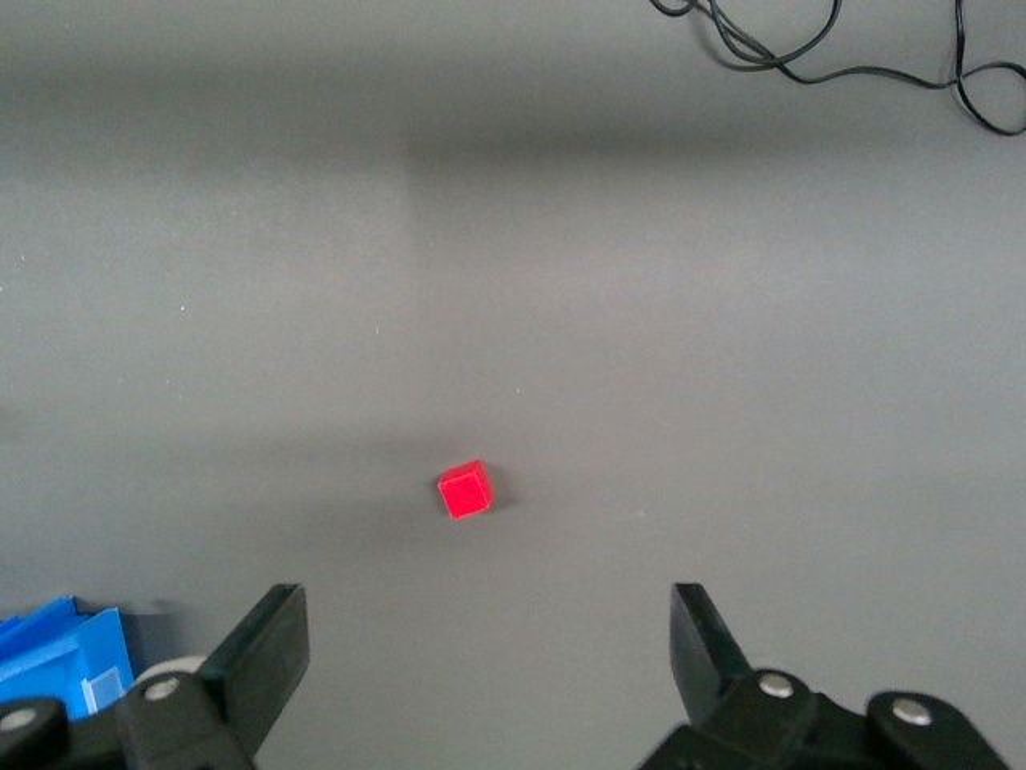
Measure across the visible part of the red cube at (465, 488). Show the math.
Physical size ≈ 4.6 cm
Edges: (457, 465), (475, 513)
Apparent size = sqrt((475 - 457)^2 + (513 - 465)^2) = 51 px
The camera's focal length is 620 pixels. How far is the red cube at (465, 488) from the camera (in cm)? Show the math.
Distance = focal length * physical size / apparent size = 620 * 4.6 / 51 = 55.9 cm
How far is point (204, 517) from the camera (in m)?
0.59
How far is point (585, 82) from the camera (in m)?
0.52
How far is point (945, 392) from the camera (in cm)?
55.9
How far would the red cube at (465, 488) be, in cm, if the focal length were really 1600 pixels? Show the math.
Distance = focal length * physical size / apparent size = 1600 * 4.6 / 51 = 144.3 cm
